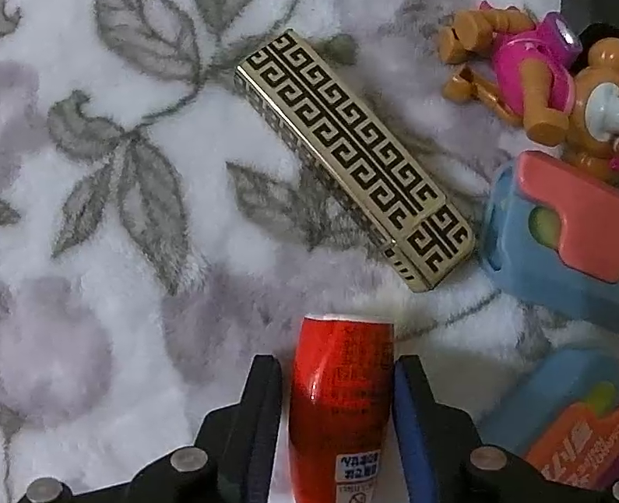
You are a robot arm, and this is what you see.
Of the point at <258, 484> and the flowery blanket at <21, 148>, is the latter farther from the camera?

Yep

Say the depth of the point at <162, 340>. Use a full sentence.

From where the picture was taken, the point at <162, 340> is about 12.4 cm away.

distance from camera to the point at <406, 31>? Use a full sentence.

Along the camera's viewing axis, the point at <406, 31> is 14.2 cm out.

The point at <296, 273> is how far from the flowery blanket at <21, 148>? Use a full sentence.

The vector from the flowery blanket at <21, 148> to the point at <296, 273> has a length of 9.4 cm.

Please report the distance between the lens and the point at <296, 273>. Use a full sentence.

The camera depth at the point at <296, 273> is 12.9 cm.

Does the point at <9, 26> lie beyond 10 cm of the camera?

Yep

